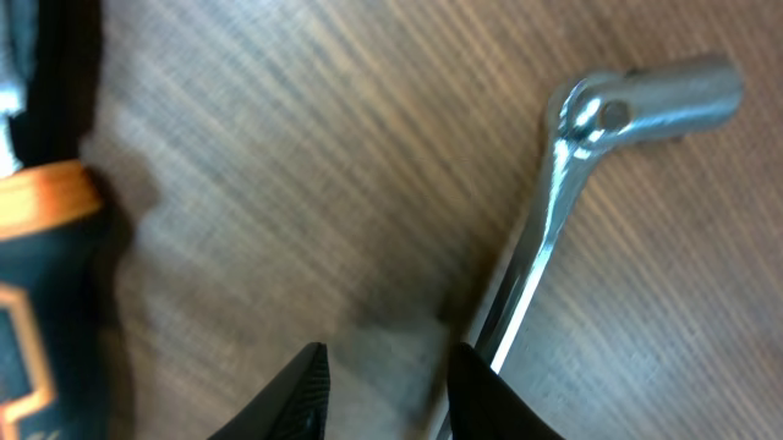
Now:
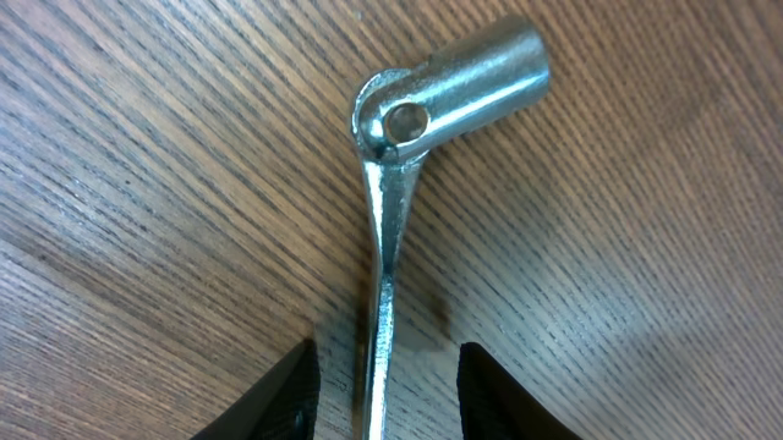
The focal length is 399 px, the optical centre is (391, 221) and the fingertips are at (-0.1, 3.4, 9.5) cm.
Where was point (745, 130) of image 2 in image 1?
out of view
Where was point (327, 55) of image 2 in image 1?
[531, 64]
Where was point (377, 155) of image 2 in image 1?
[577, 139]
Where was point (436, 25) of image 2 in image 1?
[624, 41]
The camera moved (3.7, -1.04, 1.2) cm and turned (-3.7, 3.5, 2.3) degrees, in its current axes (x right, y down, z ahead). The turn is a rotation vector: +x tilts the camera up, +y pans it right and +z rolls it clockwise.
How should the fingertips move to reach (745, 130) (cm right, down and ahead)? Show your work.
Same point in image 1: out of view, so can't triangulate
Depth ≈ 9.6 cm
Right of the camera = (x − centre x) × depth / focal length = (745 − 391) × 9.6 / 399 = 8.5 cm
Down from the camera = (y − centre y) × depth / focal length = (130 − 221) × 9.6 / 399 = -2.2 cm
Offset = (right, down, depth) − fingertips = (8.5, -2.2, 9.6) − (-0.1, 3.4, 9.5) = (8.6, -5.6, 0.1) cm
Between the fingers? no
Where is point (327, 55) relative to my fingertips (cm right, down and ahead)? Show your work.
Same point in image 1: (531, 64)
Lens distortion: small
With the camera's turn undone = (531, 64) rotated by (3.7, -3.5, -2.3) degrees = (501, 32)
Disparity in x = 501 − 327 = 174 px
Pixels from centre = 501 − 391 = 110 px
Depth = (focal length × move right − pixels from centre × move ahead) / disparity = (399 × 3.7 − 110 × 1.2) / 174 = (1476.3 − 132) / 174 = 1344.3 / 174 = 7.7 cm
Right of the camera = (x − centre x) × depth / focal length = (327 − 391) × 7.7 / 399 = -1.2 cm
Down from the camera = (y − centre y) × depth / focal length = (55 − 221) × 7.7 / 399 = -3.2 cm
Offset = (right, down, depth) − fingertips = (-1.2, -3.2, 7.7) − (-0.1, 3.4, 9.5) = (-1.1, -6.6, -1.8) cm
Between the fingers? no
